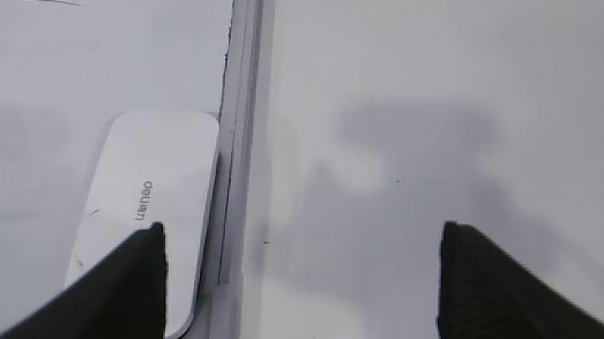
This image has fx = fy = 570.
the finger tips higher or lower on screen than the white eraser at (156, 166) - lower
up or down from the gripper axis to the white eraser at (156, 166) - down
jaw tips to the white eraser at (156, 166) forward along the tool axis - 17.6 cm
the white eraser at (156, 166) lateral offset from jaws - left: 7.5 cm
